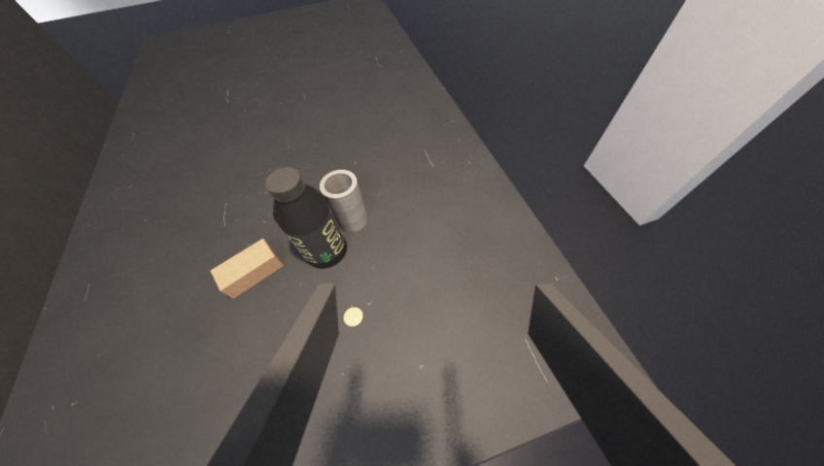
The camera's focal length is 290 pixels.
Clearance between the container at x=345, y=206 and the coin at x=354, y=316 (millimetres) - 100 millimeters
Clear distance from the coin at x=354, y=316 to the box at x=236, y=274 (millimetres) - 102 millimeters
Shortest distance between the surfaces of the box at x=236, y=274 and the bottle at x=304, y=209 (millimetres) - 27 millimeters
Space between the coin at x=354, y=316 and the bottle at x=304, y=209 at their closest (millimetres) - 59 millimeters
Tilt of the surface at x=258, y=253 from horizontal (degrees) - 0 degrees
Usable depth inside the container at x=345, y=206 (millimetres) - 63 millimeters
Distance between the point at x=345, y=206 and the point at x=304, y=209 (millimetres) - 64 millimeters
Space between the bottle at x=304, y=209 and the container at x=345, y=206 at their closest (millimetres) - 5 millimeters
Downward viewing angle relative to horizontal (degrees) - 58 degrees
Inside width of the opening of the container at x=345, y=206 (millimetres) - 32 millimeters
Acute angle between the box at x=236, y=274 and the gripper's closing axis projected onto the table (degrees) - 39 degrees
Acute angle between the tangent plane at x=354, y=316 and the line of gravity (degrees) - 90 degrees
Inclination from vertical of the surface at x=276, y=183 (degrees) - 90 degrees
